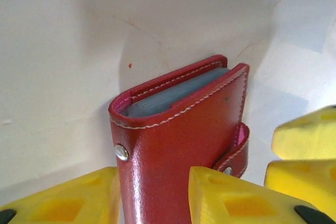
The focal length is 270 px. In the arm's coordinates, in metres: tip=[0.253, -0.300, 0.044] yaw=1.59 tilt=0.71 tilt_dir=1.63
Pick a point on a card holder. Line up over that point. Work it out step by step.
Card holder: at (170, 143)
Spot straight below the gripper: (144, 171)
Gap right in the image: about 0.011 m
Gap up in the image: about 0.009 m
Image right, in the arm's axes = (cos(yaw), sin(yaw)) = (cos(1.59), sin(1.59)) = (-0.019, 1.000)
Image up, in the arm's axes = (-sin(yaw), cos(yaw)) = (-1.000, -0.019)
Move = gap right * image right + gap up * image up = 0.011 * (-0.019, 1.000) + 0.009 * (-1.000, -0.019) = (-0.009, 0.011) m
New position = tip + move = (0.253, -0.300) + (-0.009, 0.011) = (0.244, -0.289) m
Distance to move = sqrt((-0.009)^2 + 0.011^2) = 0.014 m
Lined up already (within 0.02 m)? 0.014 < 0.02, so yes
